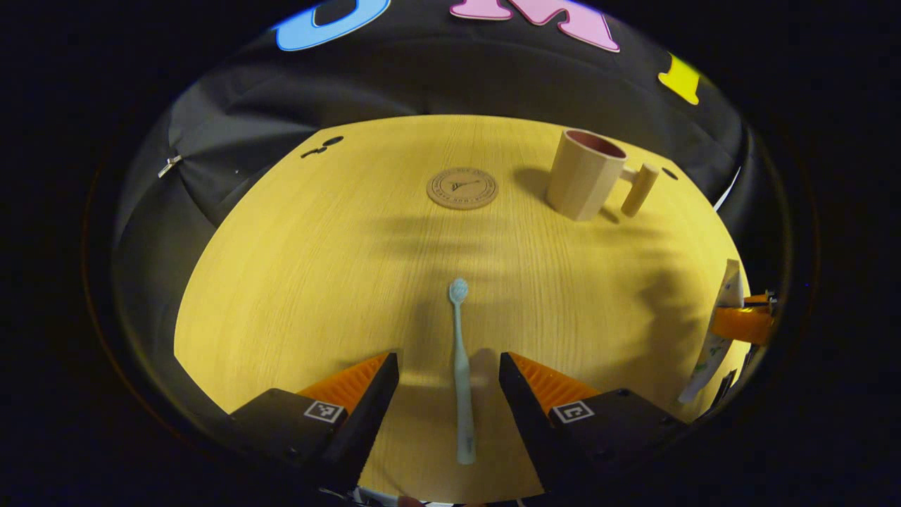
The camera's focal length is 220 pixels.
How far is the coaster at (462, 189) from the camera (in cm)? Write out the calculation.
Physical size ~ 9.1 cm
Opposite edges: (426, 189), (498, 189)
Size in the image = 498 - 426 = 72 px
Distance from the camera = focal length * physical size / size in the image = 220 * 9.1 / 72 = 27.8 cm
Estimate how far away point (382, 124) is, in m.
0.453
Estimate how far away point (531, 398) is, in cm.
8.2
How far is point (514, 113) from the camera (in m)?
0.424
